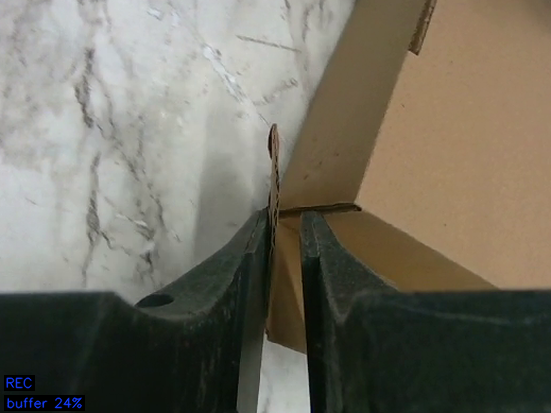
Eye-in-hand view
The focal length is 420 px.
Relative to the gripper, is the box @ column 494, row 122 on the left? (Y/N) N
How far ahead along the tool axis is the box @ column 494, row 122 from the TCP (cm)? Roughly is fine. about 3 cm
